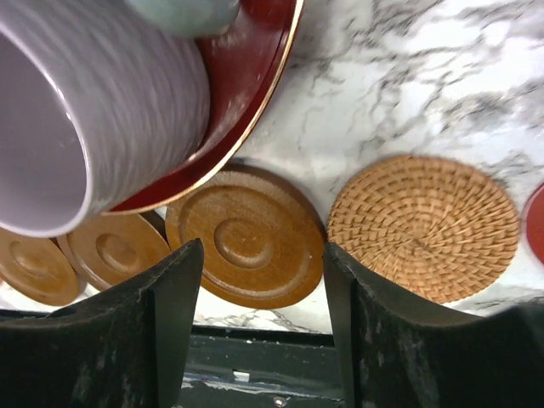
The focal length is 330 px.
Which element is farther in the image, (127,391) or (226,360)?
(226,360)

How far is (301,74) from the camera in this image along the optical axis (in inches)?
6.48

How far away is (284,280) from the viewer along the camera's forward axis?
8.81 inches

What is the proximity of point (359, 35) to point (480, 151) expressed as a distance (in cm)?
8.0

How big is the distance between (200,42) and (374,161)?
4.23 inches

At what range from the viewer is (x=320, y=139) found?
0.586 ft

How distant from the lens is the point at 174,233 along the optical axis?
228mm

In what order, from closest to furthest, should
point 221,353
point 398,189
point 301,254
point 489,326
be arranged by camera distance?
point 489,326 < point 398,189 < point 301,254 < point 221,353

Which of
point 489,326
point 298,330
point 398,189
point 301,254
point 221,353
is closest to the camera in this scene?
point 489,326

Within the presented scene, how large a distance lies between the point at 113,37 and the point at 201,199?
0.106 metres

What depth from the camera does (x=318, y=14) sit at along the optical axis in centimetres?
14.9

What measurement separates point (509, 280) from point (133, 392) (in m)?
0.201

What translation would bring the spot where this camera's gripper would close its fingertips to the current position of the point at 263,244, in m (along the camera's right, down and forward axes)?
(-0.001, 0.005, 0.068)

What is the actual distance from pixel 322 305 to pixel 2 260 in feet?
0.996

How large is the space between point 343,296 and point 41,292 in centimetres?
33.5

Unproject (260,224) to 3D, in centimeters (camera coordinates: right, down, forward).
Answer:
(-0.9, 1.2, 20.9)

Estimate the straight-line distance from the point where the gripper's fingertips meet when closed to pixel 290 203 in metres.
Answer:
0.051

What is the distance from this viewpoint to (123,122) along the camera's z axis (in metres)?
0.121

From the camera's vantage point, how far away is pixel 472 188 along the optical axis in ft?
0.537

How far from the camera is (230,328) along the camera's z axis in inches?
11.13

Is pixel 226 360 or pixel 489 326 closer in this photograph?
pixel 489 326

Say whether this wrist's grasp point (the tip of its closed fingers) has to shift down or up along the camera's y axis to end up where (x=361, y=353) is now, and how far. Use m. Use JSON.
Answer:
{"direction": "down", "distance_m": 0.017}

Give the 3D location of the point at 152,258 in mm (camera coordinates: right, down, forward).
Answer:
(-92, 40, 252)

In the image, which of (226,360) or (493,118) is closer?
(493,118)

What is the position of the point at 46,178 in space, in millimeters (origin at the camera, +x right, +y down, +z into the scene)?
(-111, -14, 160)

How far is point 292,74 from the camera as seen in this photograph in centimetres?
16.6

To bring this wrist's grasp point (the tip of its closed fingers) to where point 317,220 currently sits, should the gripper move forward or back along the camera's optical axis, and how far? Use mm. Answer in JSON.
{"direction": "forward", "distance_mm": 48}
